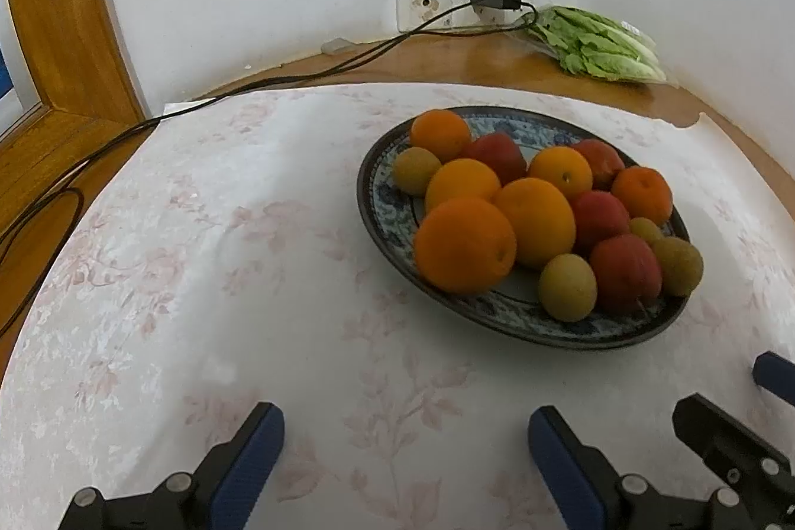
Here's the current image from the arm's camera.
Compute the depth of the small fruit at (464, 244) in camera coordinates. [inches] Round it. Depth: 4 in.
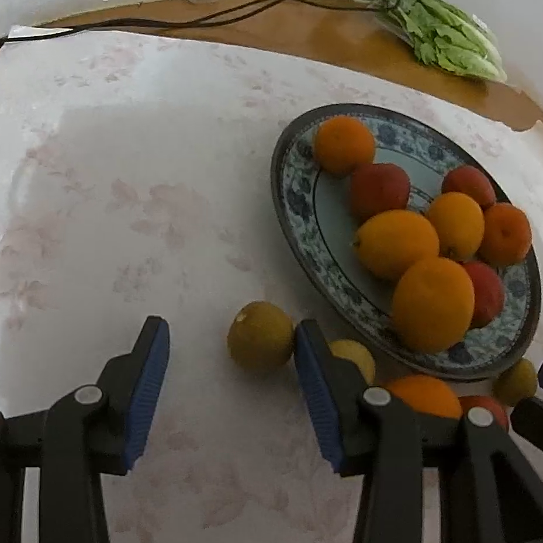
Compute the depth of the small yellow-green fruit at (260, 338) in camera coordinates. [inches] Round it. Depth: 4 in.
